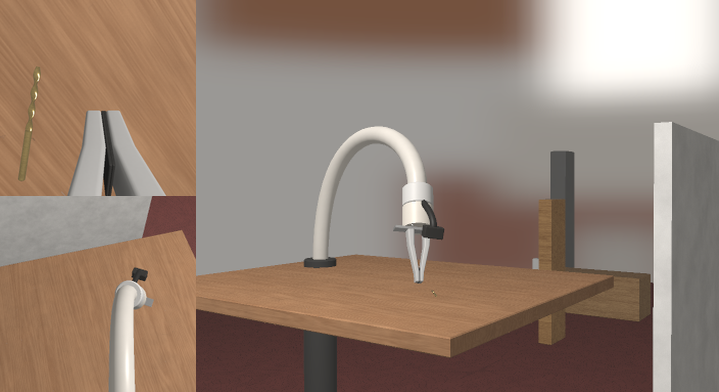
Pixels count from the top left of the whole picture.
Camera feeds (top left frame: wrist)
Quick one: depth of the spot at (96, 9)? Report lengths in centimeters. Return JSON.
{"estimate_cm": 11.2}
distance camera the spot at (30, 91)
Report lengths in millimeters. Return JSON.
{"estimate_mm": 110}
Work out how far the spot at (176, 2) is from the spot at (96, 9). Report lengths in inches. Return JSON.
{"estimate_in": 1.8}
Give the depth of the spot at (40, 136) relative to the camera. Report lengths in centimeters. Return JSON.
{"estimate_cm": 11.4}
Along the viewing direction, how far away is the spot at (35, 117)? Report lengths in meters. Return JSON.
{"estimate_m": 0.112}
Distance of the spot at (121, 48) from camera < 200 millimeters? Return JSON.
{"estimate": true}
